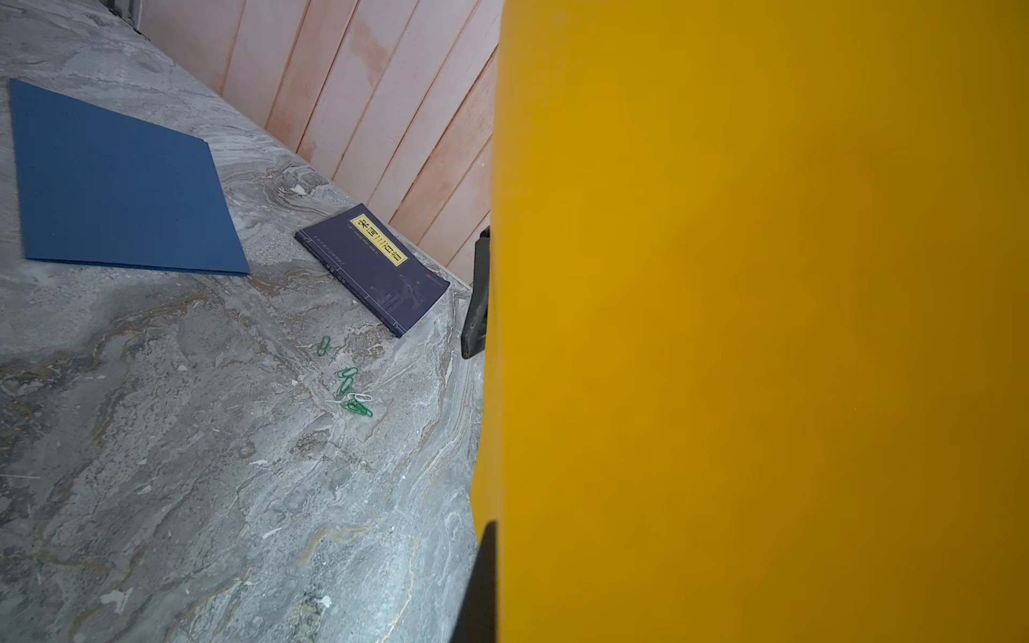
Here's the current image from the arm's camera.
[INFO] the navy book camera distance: 511 mm.
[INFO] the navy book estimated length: 183 mm.
